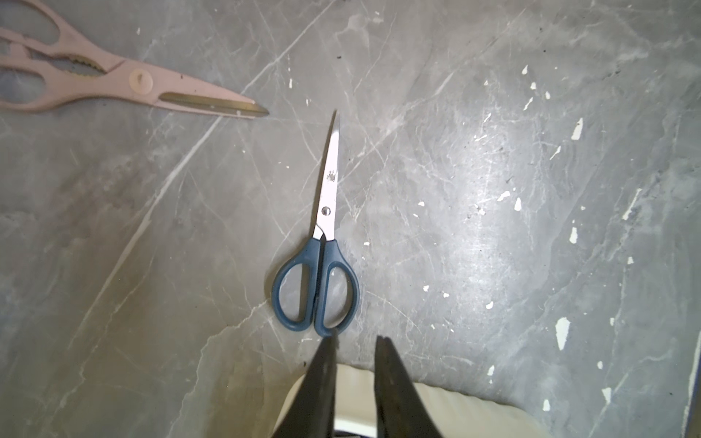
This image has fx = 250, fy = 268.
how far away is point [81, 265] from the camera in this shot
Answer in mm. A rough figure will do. 189 mm.
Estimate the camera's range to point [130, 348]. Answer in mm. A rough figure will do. 196 mm.
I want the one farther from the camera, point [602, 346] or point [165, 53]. Point [602, 346].
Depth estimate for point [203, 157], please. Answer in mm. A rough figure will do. 185 mm.
